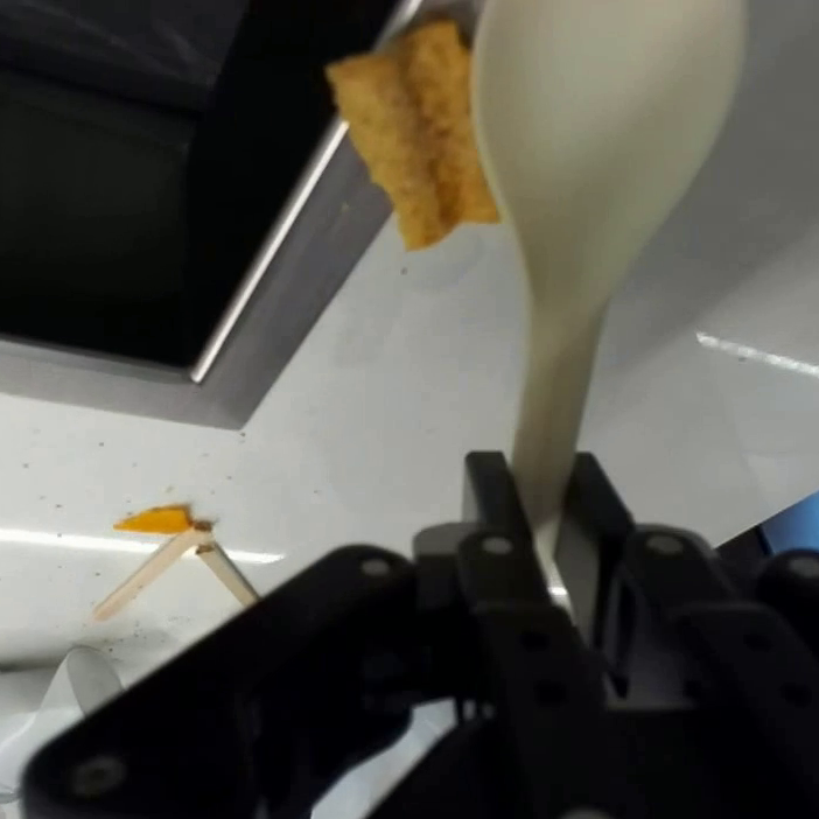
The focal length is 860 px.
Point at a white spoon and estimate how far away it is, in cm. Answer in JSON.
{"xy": [606, 74], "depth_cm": 12.5}
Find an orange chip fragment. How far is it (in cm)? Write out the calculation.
Location: (398, 85)
Edges: (363, 158), (471, 119)
Size in pixels = sqrt((471 - 363)**2 + (158 - 119)**2) = 115 px
True size ~ 1.9 cm
Distance = focal length * true size / size in pixels = 860 * 1.9 / 115 = 14.2 cm
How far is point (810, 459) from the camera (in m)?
0.268
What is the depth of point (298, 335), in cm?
18.4
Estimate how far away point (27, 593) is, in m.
0.278
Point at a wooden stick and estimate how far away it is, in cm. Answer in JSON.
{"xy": [191, 538], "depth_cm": 25.7}
